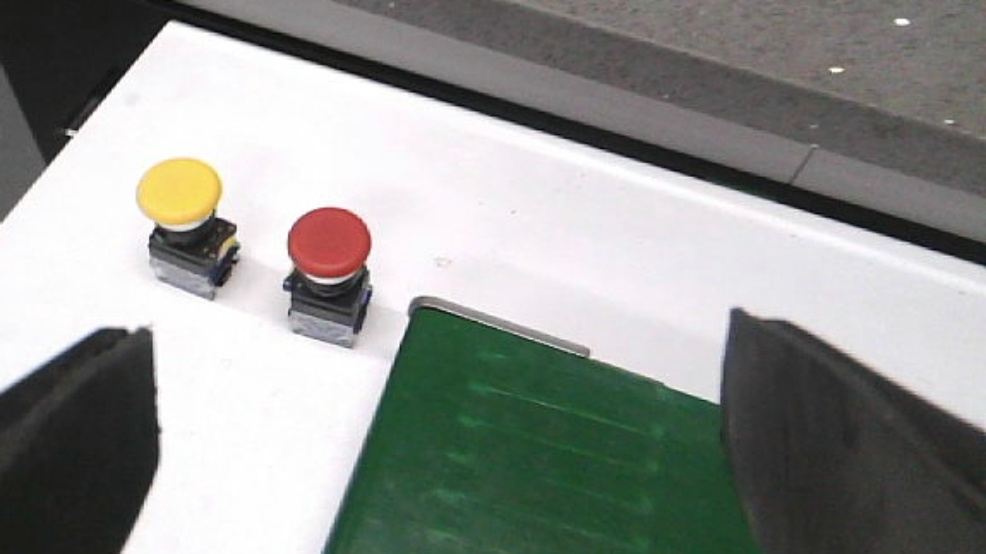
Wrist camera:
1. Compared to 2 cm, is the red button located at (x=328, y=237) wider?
yes
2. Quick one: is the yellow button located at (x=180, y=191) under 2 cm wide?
no
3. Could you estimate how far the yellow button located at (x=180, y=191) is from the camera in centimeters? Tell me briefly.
Looks like 39.5 cm.
